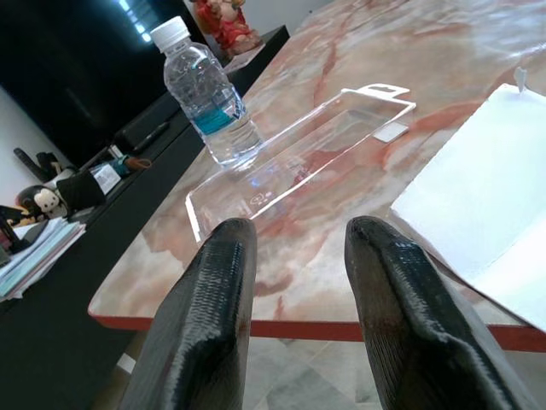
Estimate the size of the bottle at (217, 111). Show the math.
Physical size ≈ 13.5 cm
Edge pixels: (159, 25), (249, 159)
Apparent size = sqrt((249 - 159)^2 + (159 - 25)^2) = 161 px
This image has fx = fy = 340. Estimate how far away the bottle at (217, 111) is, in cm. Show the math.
Distance from the camera = focal length * physical size / apparent size = 340 * 13.5 / 161 = 28.5 cm
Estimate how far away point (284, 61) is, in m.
0.598
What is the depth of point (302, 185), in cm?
26.6
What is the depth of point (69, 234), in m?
0.849
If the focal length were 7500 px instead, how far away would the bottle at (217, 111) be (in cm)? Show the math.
Distance from the camera = focal length * physical size / apparent size = 7500 * 13.5 / 161 = 628.9 cm
